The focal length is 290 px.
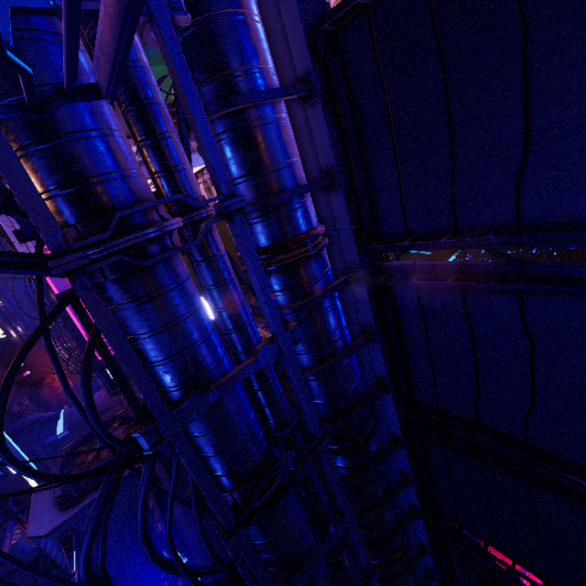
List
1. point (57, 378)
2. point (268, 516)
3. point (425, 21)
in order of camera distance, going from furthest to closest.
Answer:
point (57, 378), point (268, 516), point (425, 21)

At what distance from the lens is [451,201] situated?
4719 mm

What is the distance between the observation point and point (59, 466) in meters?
15.1

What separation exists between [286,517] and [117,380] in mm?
4538

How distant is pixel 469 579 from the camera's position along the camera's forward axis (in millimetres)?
9625

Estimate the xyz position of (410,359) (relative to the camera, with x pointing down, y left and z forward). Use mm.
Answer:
(1554, -2754, 6859)

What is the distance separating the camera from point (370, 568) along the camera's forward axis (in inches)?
304

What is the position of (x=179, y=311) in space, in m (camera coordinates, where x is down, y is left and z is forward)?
(0.28, 1.67, 4.32)

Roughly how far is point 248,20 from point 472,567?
48.8 feet

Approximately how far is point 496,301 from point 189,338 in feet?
16.5

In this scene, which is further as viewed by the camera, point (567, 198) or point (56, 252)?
point (567, 198)

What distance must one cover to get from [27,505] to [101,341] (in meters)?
20.6

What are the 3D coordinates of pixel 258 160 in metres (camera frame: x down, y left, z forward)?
(-2.20, 0.57, 4.86)

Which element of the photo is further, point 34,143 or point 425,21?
point 425,21

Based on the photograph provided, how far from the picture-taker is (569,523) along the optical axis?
5824mm

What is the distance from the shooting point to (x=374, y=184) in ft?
17.9

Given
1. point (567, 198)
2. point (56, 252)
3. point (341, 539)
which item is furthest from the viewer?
point (341, 539)

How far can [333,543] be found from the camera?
6633 mm

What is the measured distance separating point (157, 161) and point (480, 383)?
720cm

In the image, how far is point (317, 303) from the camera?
5.69 meters

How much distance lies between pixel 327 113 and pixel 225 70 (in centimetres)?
177

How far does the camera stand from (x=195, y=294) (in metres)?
4.68

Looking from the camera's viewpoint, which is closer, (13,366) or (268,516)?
(13,366)
